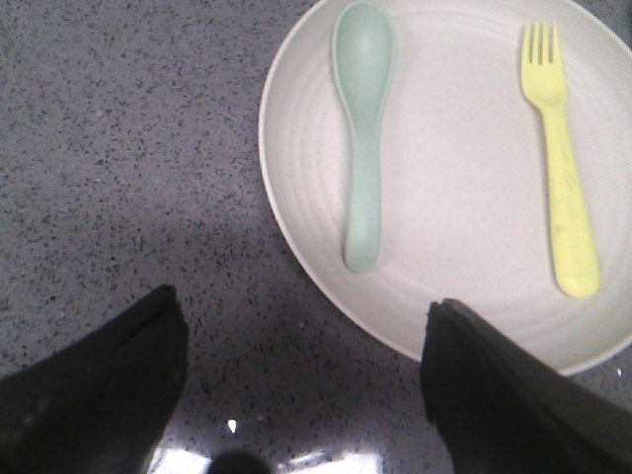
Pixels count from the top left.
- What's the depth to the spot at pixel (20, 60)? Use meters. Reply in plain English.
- It's 0.266 m away.
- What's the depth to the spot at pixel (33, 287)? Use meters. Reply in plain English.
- It's 0.228 m away.
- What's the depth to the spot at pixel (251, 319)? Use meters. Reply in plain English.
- It's 0.233 m away.
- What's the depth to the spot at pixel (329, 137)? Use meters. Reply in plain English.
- It's 0.266 m away.
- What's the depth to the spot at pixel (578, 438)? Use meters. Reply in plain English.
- It's 0.065 m away.
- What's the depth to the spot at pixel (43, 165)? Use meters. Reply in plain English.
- It's 0.248 m away.
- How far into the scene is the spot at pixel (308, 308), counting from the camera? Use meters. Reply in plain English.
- The camera is 0.238 m from the spot at pixel (308, 308).
